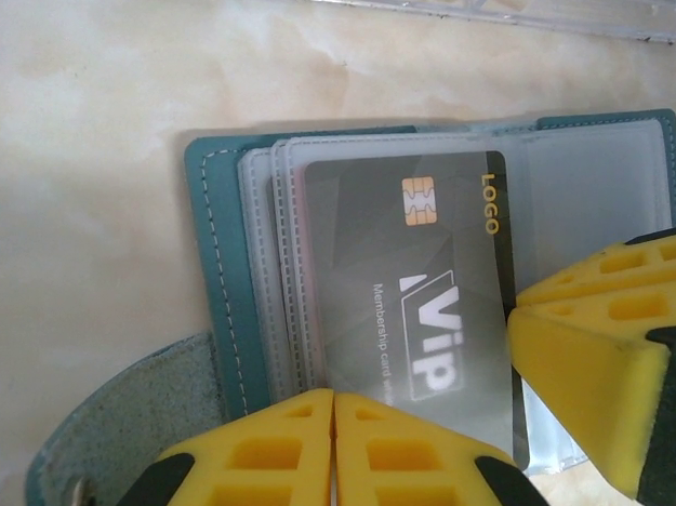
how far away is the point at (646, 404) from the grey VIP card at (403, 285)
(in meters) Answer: Looks like 0.052 m.
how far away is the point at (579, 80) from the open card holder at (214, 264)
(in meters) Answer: Looks like 0.133 m.
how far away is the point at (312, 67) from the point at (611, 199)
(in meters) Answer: Looks like 0.098 m.
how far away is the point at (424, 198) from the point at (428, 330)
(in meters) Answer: Looks like 0.032 m.
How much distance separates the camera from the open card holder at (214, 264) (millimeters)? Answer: Around 89 mm.
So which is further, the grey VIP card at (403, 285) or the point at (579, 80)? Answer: The point at (579, 80) lies farther out.
